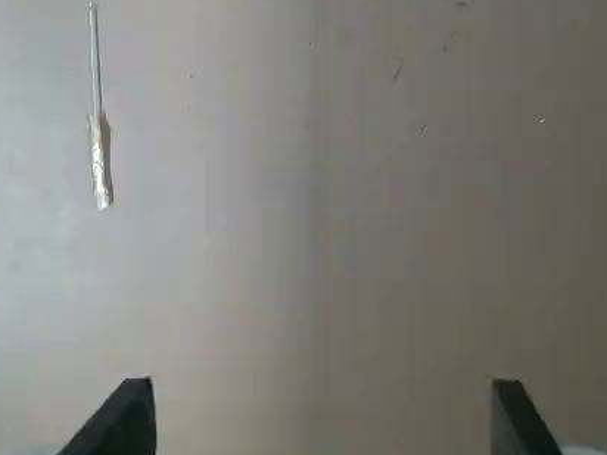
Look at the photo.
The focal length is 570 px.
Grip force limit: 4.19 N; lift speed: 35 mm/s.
Determine whether the surface at (593, 93) or the surface at (483, 323) is closer to the camera. The surface at (593, 93).
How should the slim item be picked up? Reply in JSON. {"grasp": "across the thicker section", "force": "gentle", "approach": "from above, jaws on either side", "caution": "avoid bending the thin shaft"}
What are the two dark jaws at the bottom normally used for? They are normally used to grip and hold objects.
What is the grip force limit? 4.19 N
distance camera the point at (102, 146)
[m] 0.571 m.
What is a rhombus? A rhombus is a four-sided flat shape whose sides are all equal in length.
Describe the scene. A camera looks down on a mostly bare, greyish-brown surface with a few small specks on it. A thin tool-like object with a thicker, pale lower part lies near the upper left. Two dark gripper jaws show at the bottom left and bottom right.
